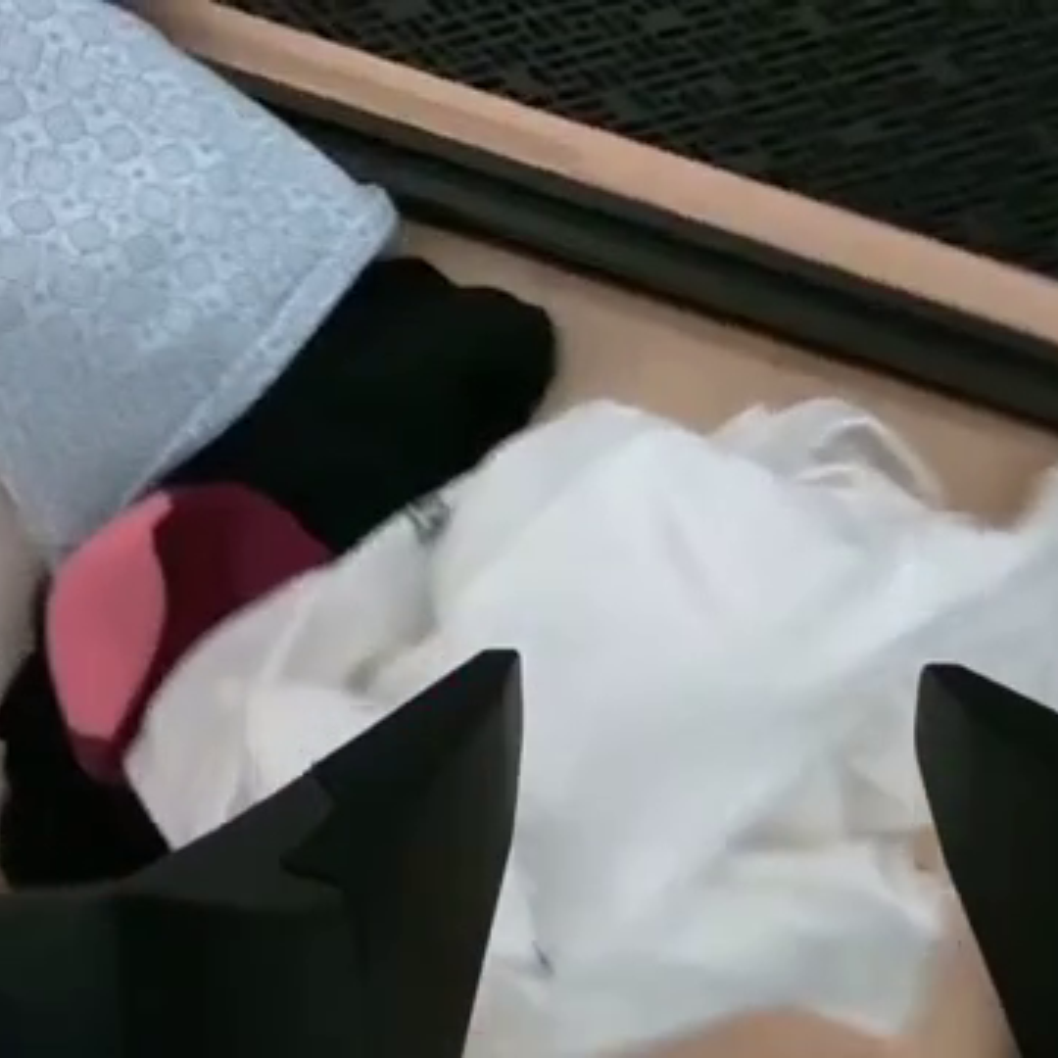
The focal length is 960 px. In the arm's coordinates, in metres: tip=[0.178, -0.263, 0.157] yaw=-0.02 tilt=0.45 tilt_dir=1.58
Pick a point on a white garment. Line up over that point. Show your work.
White garment: at (727, 586)
Where the gripper would land: (688, 660)
Error right in the image: about 0.009 m
Error up in the image: about 0.016 m
Image right, in the arm's axes = (cos(yaw), sin(yaw)) = (cos(-0.02), sin(-0.02)) = (1.000, -0.020)
Image up, in the arm's axes = (-sin(yaw), cos(yaw)) = (0.020, 1.000)
Move = error right * image right + error up * image up = 0.009 * (1.000, -0.020) + 0.016 * (0.020, 1.000) = (0.009, 0.016) m
New position = tip + move = (0.178, -0.263) + (0.009, 0.016) = (0.187, -0.247) m
Distance to move = sqrt(0.009^2 + 0.016^2) = 0.018 m
Lined up before the move (within 0.02 m)? 0.018 < 0.02, so yes
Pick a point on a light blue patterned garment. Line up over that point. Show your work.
Light blue patterned garment: at (27, 218)
Where the gripper would land: (688, 660)
Error right in the image: about -0.133 m
Error up in the image: about 0.089 m
Image right, in the arm's axes = (cos(yaw), sin(yaw)) = (cos(-0.02), sin(-0.02)) = (1.000, -0.020)
Image up, in the arm's axes = (-sin(yaw), cos(yaw)) = (0.020, 1.000)
Move = error right * image right + error up * image up = -0.133 * (1.000, -0.020) + 0.089 * (0.020, 1.000) = (-0.131, 0.092) m
New position = tip + move = (0.178, -0.263) + (-0.131, 0.092) = (0.047, -0.171) m
Distance to move = sqrt((-0.131)^2 + 0.092^2) = 0.160 m
Lined up before the move (within 0.02 m)? 0.160 >= 0.02, so no
